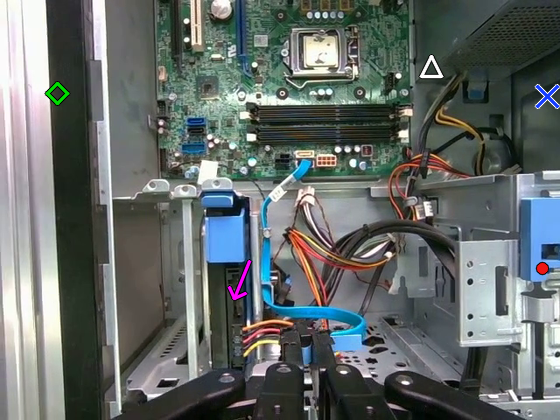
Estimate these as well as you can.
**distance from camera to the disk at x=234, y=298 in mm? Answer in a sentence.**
From the lens, the disk at x=234, y=298 is about 204 mm away.

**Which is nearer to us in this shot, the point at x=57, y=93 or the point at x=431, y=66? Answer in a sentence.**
Of the point at x=57, y=93 and the point at x=431, y=66, the camera is closer to the point at x=57, y=93.

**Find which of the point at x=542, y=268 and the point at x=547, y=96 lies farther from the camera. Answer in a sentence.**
When the point at x=542, y=268 and the point at x=547, y=96 are compared by camera distance, the farther is the point at x=547, y=96.

